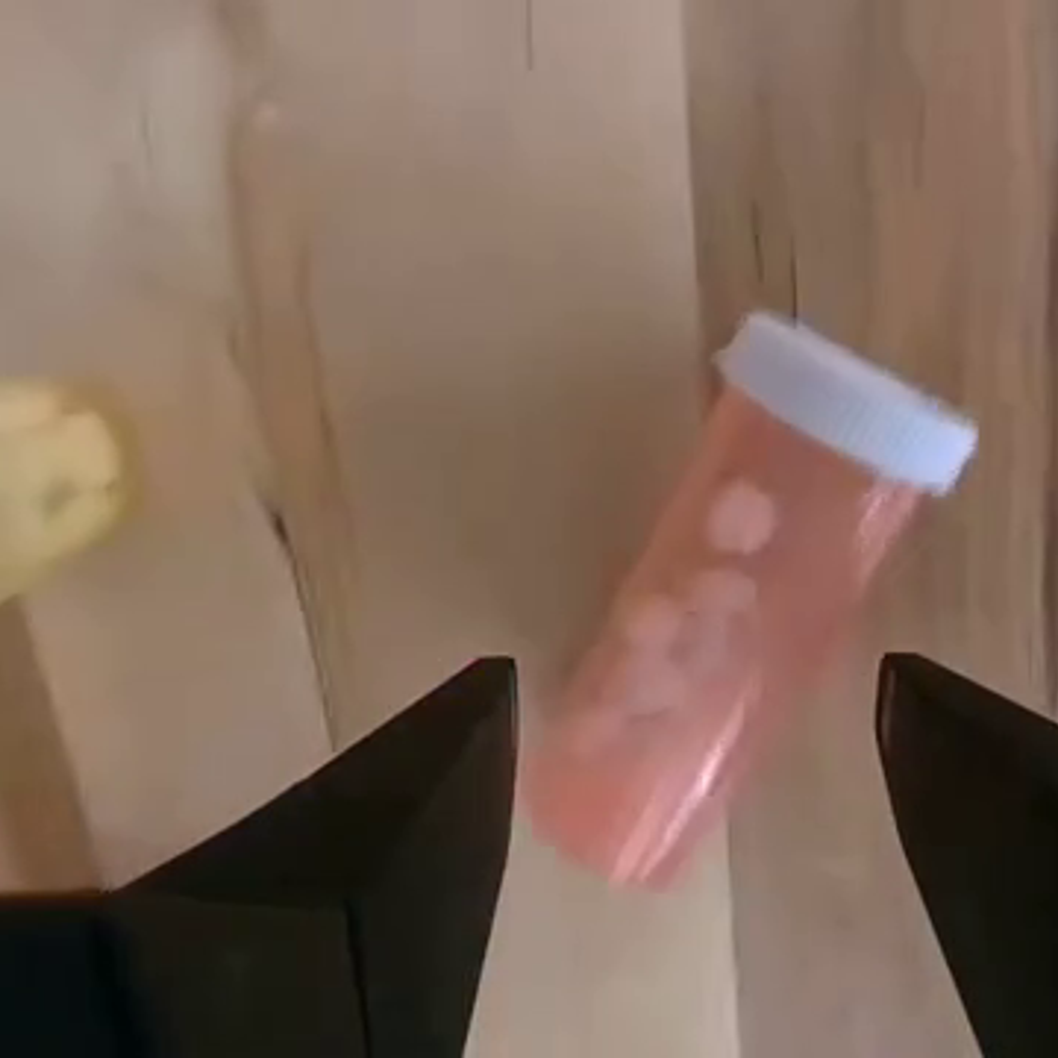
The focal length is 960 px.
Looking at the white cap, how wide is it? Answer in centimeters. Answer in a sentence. I'd estimate 1.0 cm.
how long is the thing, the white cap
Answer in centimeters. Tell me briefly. 2.9 cm end to end.
